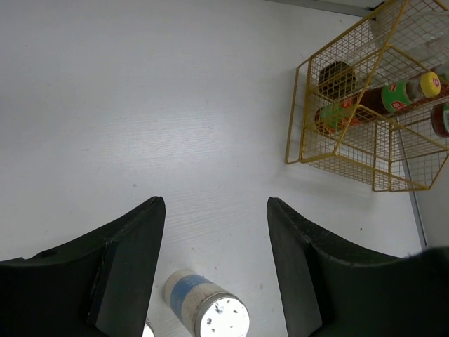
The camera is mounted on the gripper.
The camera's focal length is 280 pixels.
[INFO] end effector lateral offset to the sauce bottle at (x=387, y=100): right 24.7 cm
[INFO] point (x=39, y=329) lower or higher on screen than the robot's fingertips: lower
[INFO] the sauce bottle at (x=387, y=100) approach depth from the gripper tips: 25.6 cm
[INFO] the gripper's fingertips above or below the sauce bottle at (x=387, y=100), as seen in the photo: below
